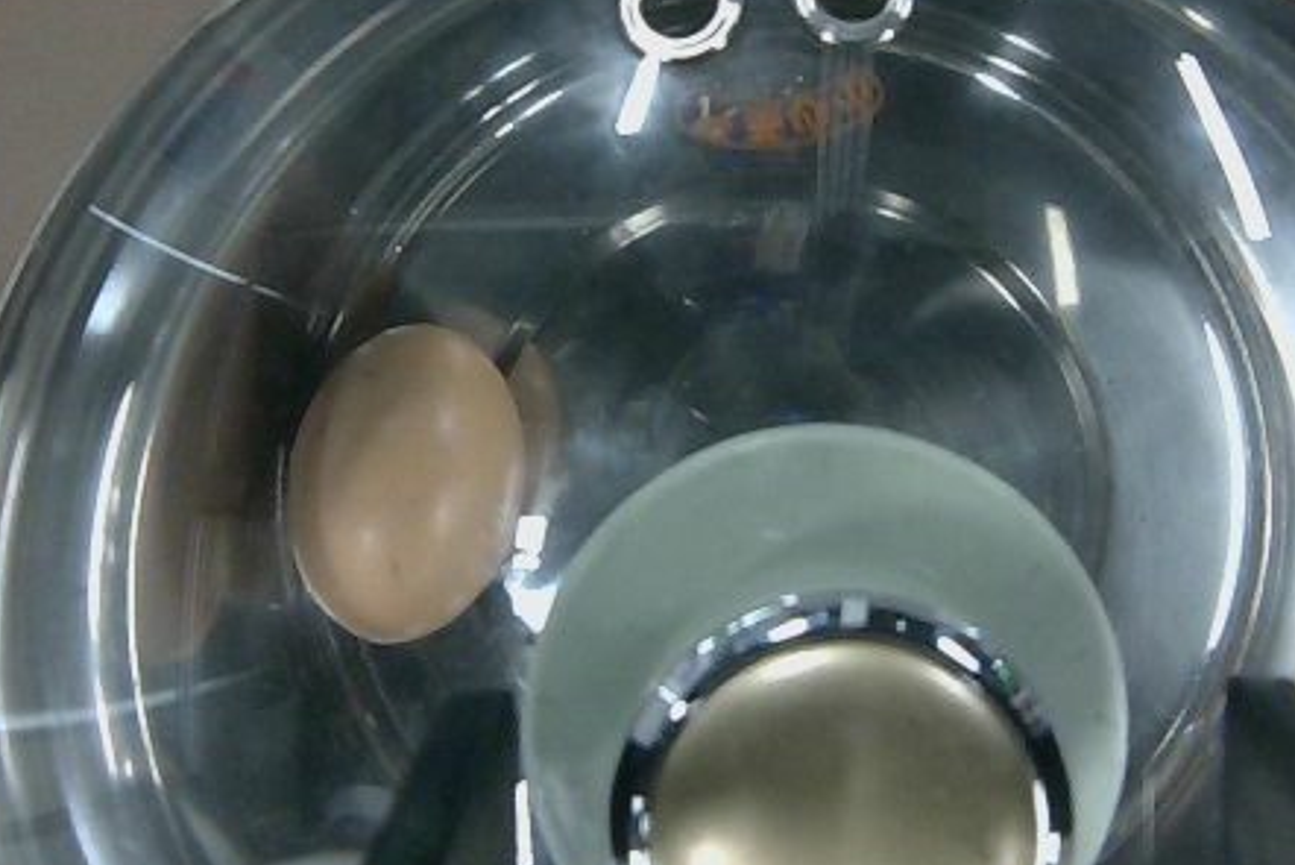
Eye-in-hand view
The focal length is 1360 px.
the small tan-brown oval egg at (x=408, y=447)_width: 0.041 meters
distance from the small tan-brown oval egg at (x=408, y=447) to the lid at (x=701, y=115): 0.081 meters
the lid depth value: 0.257 meters
